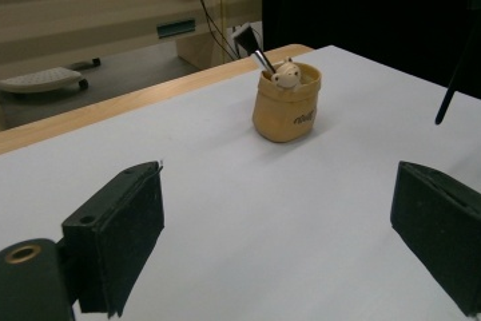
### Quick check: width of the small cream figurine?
3.0 cm

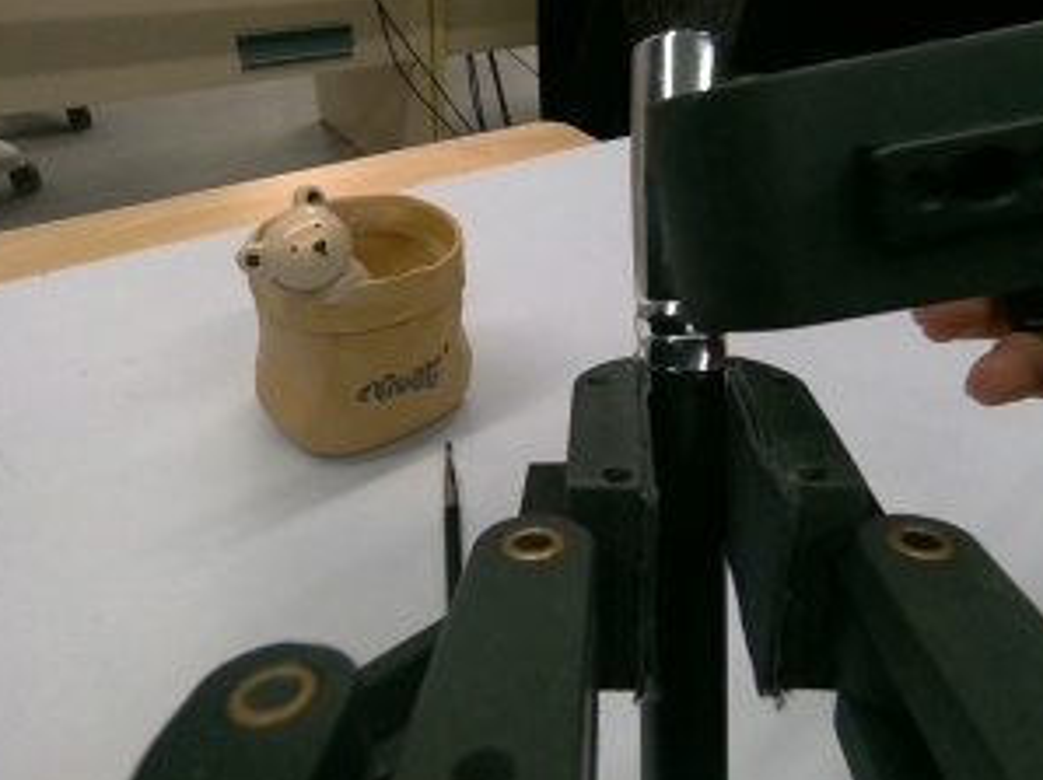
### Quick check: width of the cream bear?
3.2 cm

